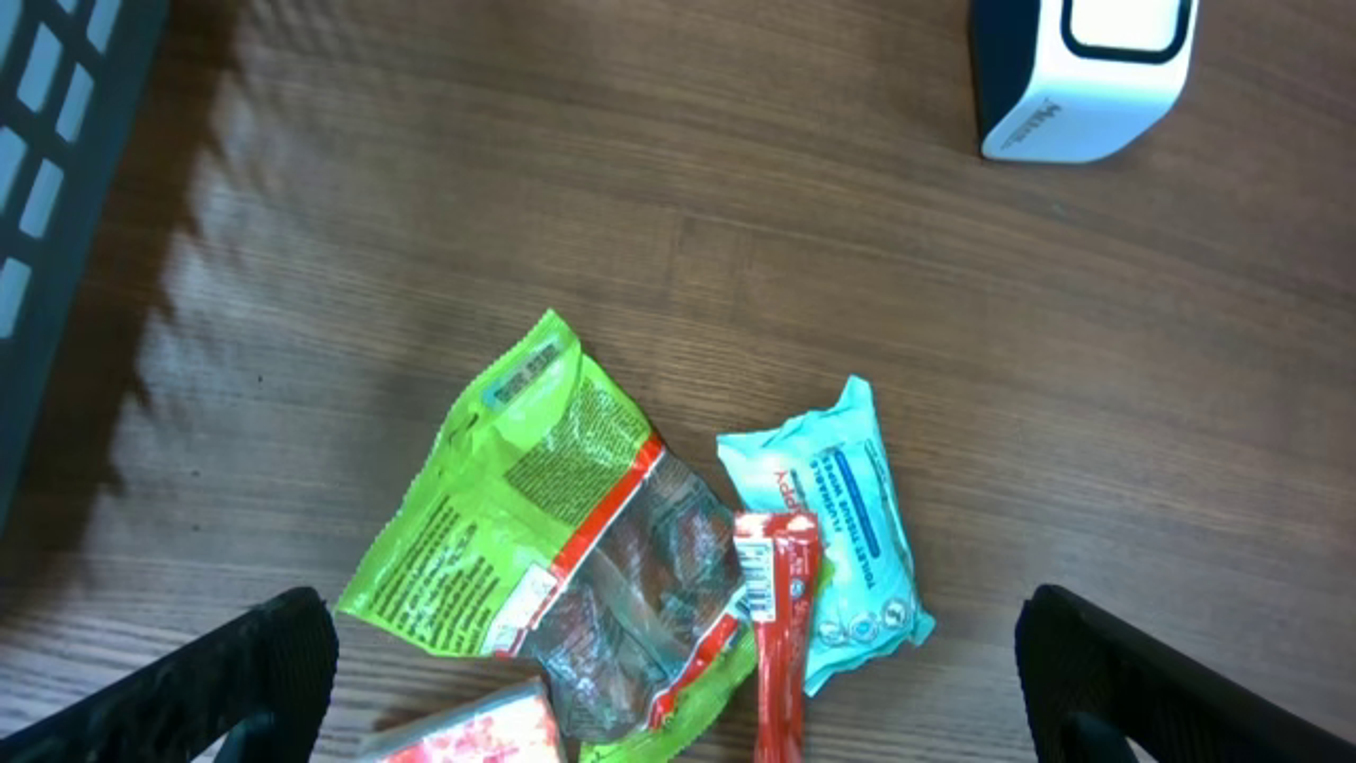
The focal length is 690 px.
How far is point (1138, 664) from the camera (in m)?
0.072
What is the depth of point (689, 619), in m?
0.283
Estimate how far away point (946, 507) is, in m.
0.346
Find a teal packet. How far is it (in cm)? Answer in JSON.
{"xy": [808, 467], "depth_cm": 30.4}
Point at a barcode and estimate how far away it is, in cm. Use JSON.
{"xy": [751, 547], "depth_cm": 28.0}
